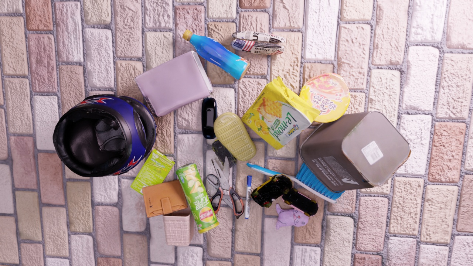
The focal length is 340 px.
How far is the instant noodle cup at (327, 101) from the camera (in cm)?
99.4
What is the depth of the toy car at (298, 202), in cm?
108.8
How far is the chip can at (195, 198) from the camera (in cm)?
109.2
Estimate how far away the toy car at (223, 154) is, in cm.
109.6
